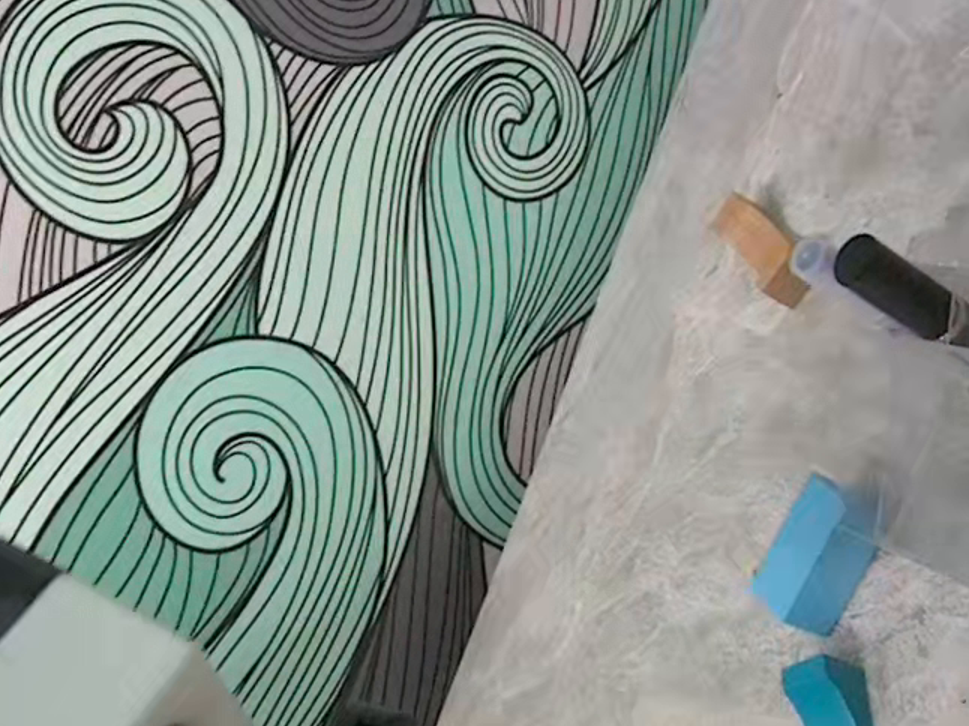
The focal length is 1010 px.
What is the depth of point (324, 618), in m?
0.671
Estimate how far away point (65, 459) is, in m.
0.584
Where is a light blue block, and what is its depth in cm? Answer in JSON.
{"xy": [819, 558], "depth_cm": 41.7}
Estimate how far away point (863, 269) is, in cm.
38.8
